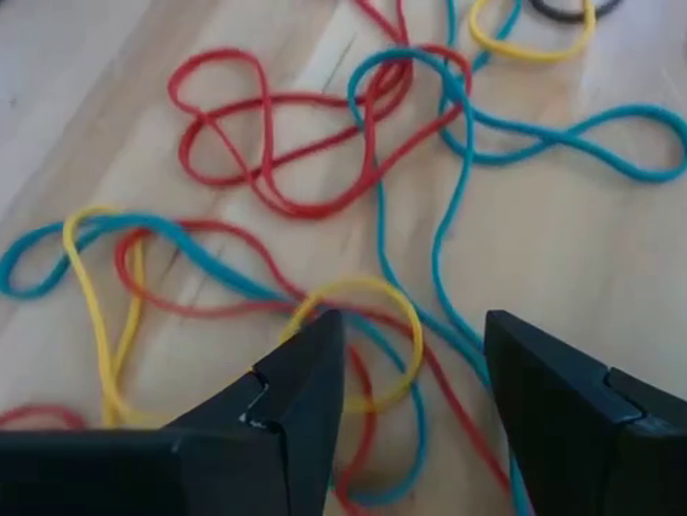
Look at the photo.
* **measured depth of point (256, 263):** 13.3 centimetres
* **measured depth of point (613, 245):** 11.8 centimetres
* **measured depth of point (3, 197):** 15.9 centimetres
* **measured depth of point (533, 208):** 12.6 centimetres
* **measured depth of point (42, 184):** 15.8 centimetres
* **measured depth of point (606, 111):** 13.2 centimetres
